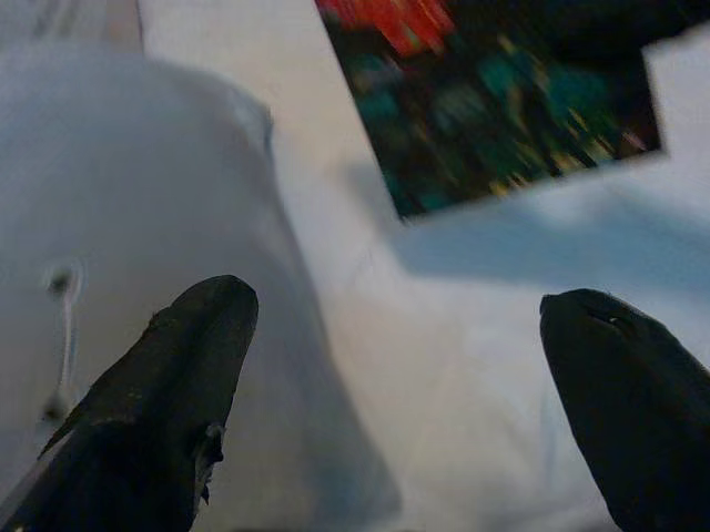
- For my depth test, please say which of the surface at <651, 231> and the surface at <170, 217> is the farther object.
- The surface at <651, 231>.
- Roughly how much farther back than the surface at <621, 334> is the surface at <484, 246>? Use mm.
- ~250 millimeters.
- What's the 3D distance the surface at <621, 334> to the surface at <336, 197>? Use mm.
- ~326 millimeters.
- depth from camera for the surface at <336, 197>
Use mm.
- ~388 millimeters.
